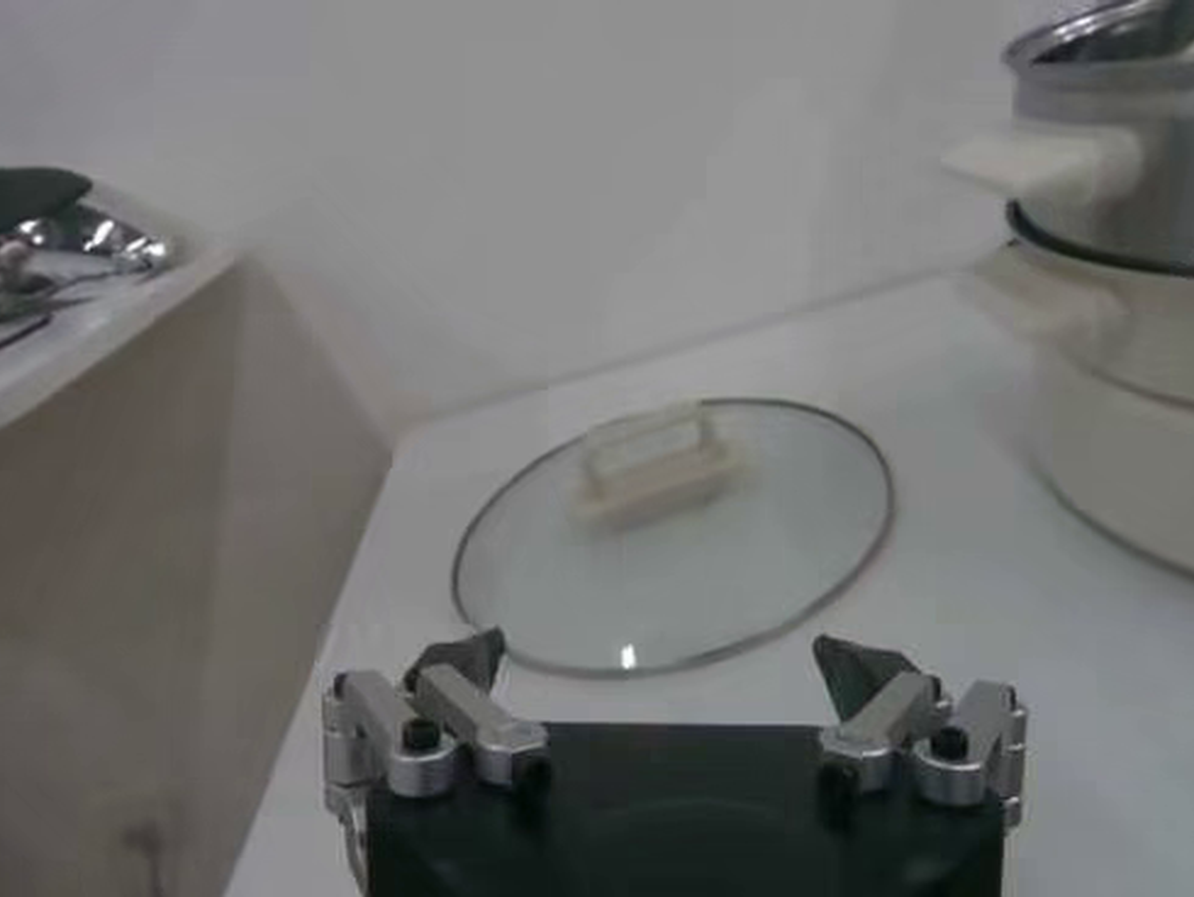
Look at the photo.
physical length of the lid near (668, 539) - 10.7 inches
